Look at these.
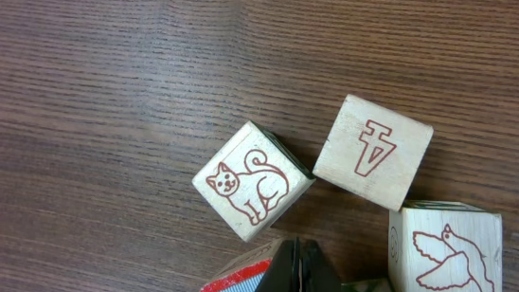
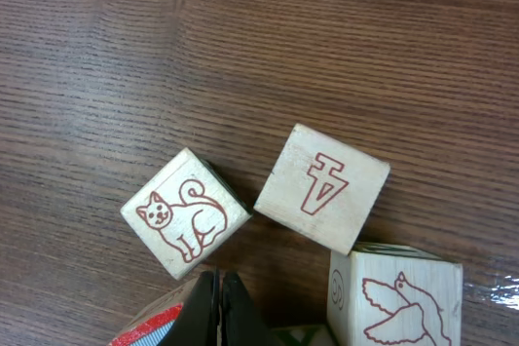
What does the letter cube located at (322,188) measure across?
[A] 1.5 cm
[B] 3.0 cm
[B]
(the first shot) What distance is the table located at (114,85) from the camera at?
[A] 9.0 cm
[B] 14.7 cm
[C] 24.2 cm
[B]
